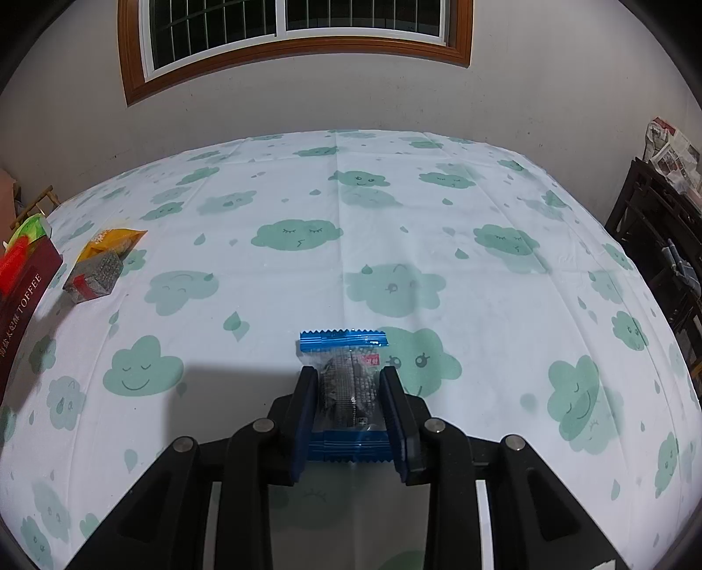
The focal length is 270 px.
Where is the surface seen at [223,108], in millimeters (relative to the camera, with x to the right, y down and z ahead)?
(-514, -820, 832)

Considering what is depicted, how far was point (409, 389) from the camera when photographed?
0.414ft

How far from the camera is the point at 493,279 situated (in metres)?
0.17

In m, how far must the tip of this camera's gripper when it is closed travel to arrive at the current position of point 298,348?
0.03

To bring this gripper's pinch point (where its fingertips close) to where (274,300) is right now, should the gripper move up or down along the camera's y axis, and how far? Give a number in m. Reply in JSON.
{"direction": "up", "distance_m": 0.038}

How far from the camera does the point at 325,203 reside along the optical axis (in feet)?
0.79

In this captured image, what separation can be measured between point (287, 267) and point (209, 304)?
5.9 centimetres

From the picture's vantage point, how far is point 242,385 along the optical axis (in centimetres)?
12.7

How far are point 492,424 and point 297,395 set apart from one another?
0.316ft

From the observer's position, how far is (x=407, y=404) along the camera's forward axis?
0.289ft

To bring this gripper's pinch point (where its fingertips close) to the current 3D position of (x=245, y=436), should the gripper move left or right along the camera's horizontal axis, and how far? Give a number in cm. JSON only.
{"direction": "left", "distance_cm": 3.1}

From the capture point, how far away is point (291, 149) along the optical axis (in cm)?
36.1

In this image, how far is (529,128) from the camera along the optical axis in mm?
889

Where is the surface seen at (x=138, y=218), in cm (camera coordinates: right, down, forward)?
(-25.9, -10.6, 25.2)

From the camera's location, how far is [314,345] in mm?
128

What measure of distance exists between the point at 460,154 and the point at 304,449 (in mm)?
455

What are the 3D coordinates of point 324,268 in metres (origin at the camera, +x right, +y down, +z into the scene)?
(-0.014, -0.023, 0.181)

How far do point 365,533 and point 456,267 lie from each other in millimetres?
175

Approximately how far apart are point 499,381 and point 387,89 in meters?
1.16

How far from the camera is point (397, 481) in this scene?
9.7 cm

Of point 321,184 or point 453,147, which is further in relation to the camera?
point 453,147

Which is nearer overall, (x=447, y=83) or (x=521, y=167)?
(x=521, y=167)

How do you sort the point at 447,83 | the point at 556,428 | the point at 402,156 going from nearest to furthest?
the point at 556,428 < the point at 402,156 < the point at 447,83

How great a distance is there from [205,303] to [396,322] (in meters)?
0.12

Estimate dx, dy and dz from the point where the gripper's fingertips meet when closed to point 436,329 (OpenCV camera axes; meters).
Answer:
(0.051, -0.022, 0.020)

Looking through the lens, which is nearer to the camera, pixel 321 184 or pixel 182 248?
pixel 182 248

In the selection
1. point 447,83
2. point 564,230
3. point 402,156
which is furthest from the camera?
point 447,83
